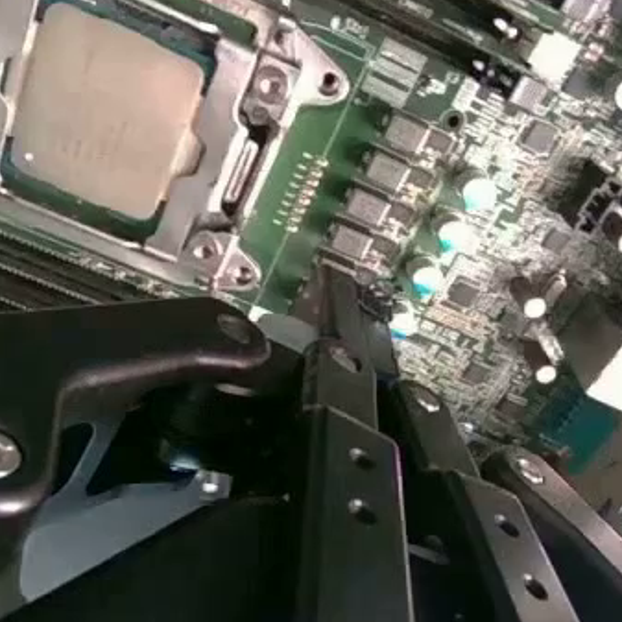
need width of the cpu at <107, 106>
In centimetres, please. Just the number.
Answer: 4.4
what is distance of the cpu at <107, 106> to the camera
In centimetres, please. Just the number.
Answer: 17.6
